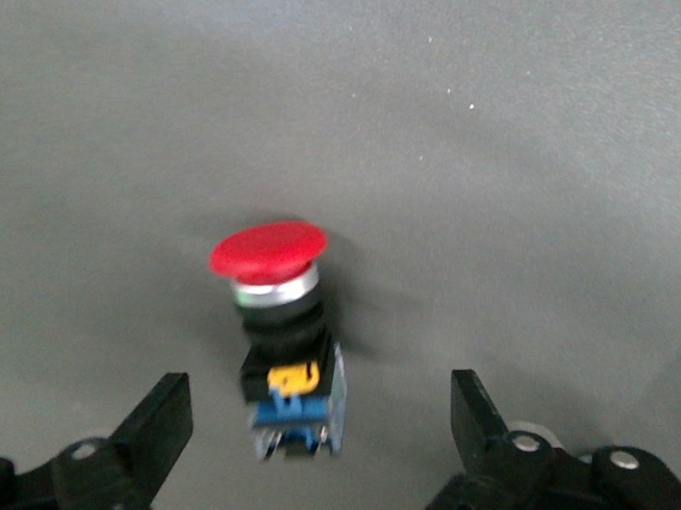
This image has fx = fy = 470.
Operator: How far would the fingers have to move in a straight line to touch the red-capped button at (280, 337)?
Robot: The gap is 0.033 m.
